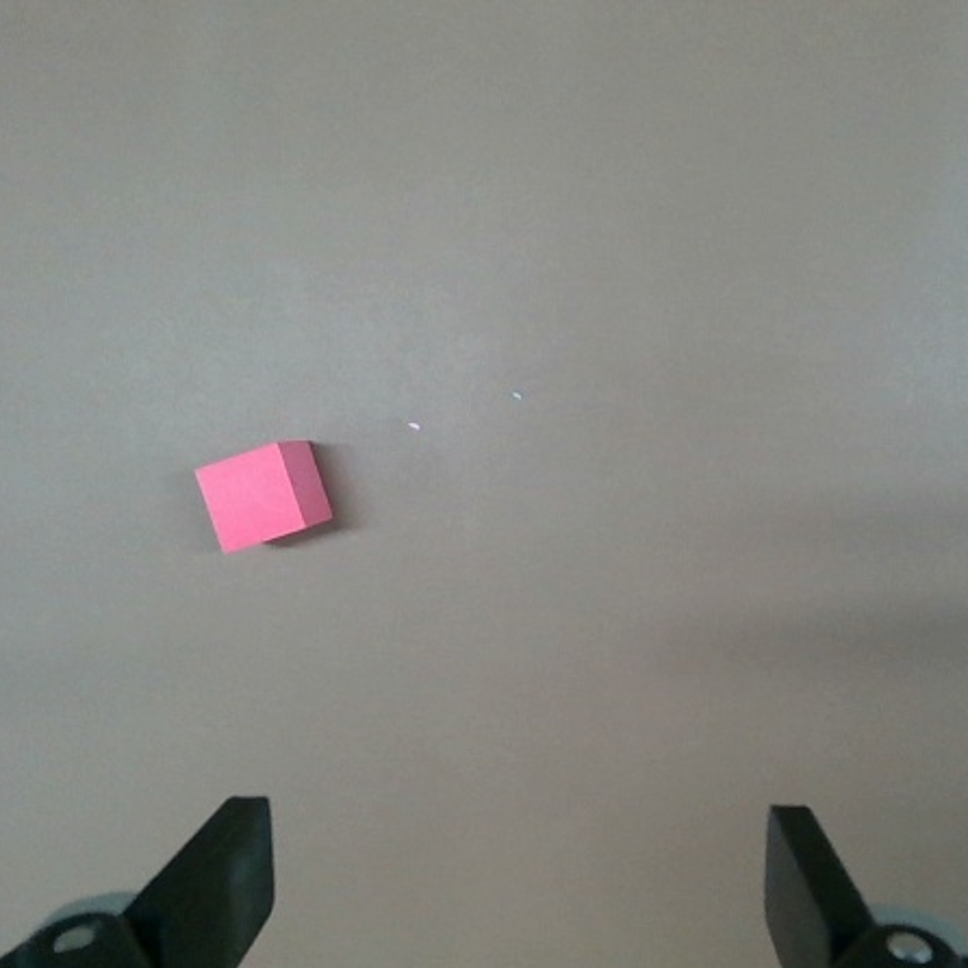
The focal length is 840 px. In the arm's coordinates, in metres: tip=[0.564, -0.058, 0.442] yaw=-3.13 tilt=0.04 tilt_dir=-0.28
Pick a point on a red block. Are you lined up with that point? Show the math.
Red block: at (263, 491)
Going straight down, the gripper lands at: (582, 568)
Offset right in the image ≈ -0.208 m
Offset up in the image ≈ 0.061 m
Image right, in the arm's axes = (cos(yaw), sin(yaw)) = (cos(-3.13), sin(-3.13)) = (-1.000, -0.012)
Image up, in the arm's axes = (-sin(yaw), cos(yaw)) = (0.012, -1.000)
Move = offset right × image right + offset up × image up = -0.208 × (-1.000, -0.012) + 0.061 × (0.012, -1.000) = (0.209, -0.059) m
New position = tip + move = (0.564, -0.058) + (0.209, -0.059) = (0.773, -0.117) m
Distance to move = √(0.209² + (-0.059)²) = 0.217 m
Lined up (within 0.02 m)? 0.217 ≥ 0.02, so no
